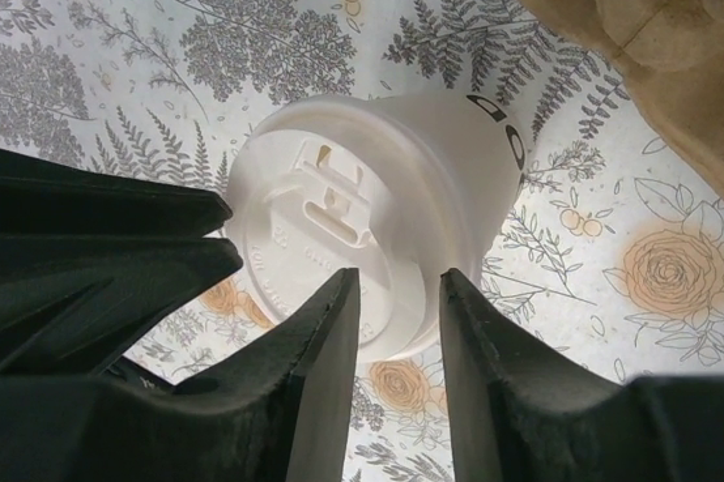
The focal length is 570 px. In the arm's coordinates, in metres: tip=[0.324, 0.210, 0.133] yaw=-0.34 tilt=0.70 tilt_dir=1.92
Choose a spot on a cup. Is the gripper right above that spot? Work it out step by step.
Cup: pixel (374, 183)
Spot straight below the gripper: (412, 260)
Error right in the picture ≈ -0.010 m
Error up in the picture ≈ 0.022 m
Picture right, in the arm's axes = (cos(yaw), sin(yaw)) = (cos(-0.34), sin(-0.34)) = (0.943, -0.333)
Picture up, in the arm's axes = (-sin(yaw), cos(yaw)) = (0.333, 0.943)
Move = error right × picture right + error up × picture up = -0.010 × (0.943, -0.333) + 0.022 × (0.333, 0.943) = (-0.002, 0.024) m
Goal = tip + move = (0.324, 0.210) + (-0.002, 0.024) = (0.322, 0.234) m
Length of the move = √((-0.002)² + 0.024²) = 0.024 m
Lined up (within 0.02 m)? 0.024 ≥ 0.02, so no
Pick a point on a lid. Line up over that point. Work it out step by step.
Lid: pixel (316, 224)
Spot straight below the gripper: (412, 260)
Error right in the picture ≈ -0.031 m
Error up in the picture ≈ 0.005 m
Picture right, in the arm's axes = (cos(yaw), sin(yaw)) = (cos(-0.34), sin(-0.34)) = (0.943, -0.333)
Picture up, in the arm's axes = (-sin(yaw), cos(yaw)) = (0.333, 0.943)
Move = error right × picture right + error up × picture up = -0.031 × (0.943, -0.333) + 0.005 × (0.333, 0.943) = (-0.028, 0.015) m
Goal = tip + move = (0.324, 0.210) + (-0.028, 0.015) = (0.296, 0.225) m
Length of the move = √((-0.028)² + 0.015²) = 0.032 m
Already lined up (within 0.02 m)? 0.032 ≥ 0.02, so no
